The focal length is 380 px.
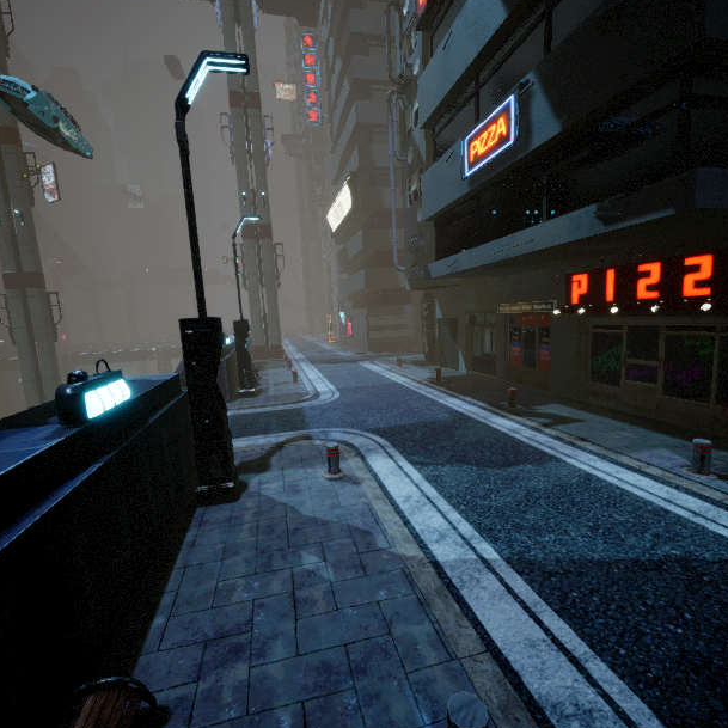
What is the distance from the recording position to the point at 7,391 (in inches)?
2500

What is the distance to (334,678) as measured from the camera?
3082 millimetres

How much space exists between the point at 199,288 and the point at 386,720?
566 centimetres

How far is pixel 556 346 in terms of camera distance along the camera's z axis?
38.8 ft

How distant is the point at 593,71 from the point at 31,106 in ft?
55.7

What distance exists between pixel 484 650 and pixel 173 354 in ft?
211

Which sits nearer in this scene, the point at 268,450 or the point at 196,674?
the point at 196,674

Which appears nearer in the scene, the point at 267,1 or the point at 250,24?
the point at 250,24

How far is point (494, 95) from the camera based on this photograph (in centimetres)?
956

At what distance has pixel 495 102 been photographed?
31.3ft

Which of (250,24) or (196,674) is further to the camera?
(250,24)

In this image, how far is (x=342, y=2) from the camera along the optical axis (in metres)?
29.5

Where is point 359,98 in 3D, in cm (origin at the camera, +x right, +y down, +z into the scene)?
(-40, -2112, 3092)

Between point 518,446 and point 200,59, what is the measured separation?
8734mm

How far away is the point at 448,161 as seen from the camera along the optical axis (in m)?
11.3

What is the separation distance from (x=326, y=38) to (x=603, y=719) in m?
47.0

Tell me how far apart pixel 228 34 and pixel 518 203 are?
2912cm

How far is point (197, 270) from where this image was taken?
5.94 meters

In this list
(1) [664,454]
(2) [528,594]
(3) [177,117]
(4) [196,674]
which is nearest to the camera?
(4) [196,674]

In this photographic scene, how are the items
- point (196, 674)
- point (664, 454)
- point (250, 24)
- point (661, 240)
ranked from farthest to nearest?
1. point (250, 24)
2. point (661, 240)
3. point (664, 454)
4. point (196, 674)

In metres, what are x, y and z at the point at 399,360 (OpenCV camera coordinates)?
(1.92, -0.16, 20.61)

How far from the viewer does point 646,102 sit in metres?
5.94

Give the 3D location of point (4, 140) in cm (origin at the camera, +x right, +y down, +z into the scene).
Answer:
(-2288, -1417, 2433)
